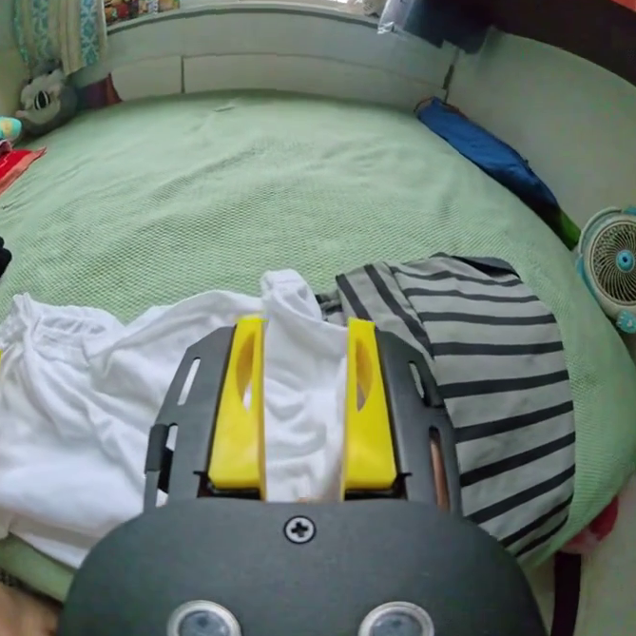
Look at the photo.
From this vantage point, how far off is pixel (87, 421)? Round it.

0.19 m

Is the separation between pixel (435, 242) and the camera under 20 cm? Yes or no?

No

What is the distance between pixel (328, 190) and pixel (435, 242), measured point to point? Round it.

0.21 m

